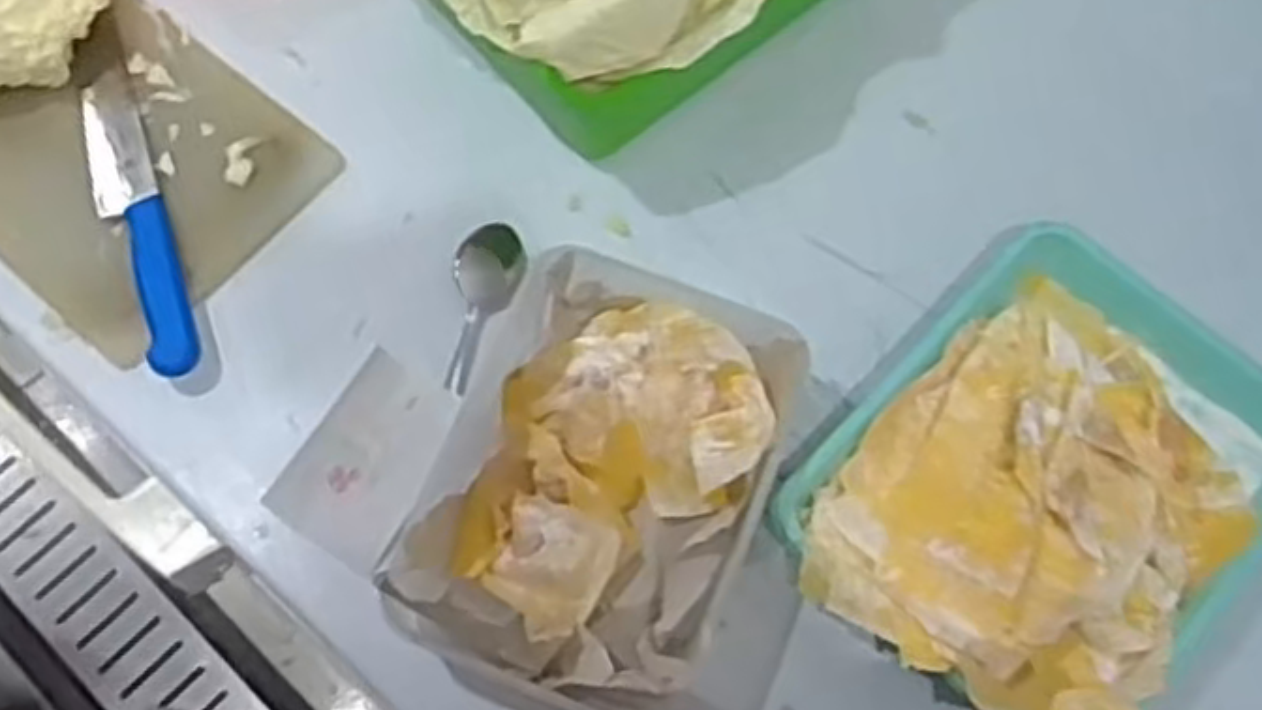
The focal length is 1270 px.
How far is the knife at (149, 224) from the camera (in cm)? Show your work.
Opposite edges: (95, 79), (179, 378)
Actual size parallel to the image plane ≈ 19.2 cm
Size in pixels = √((179 - 95)² + (378 - 79)²) = 311 px
Depth = focal length × actual size / size in pixels = 1270 × 19.2 / 311 = 78.4 cm
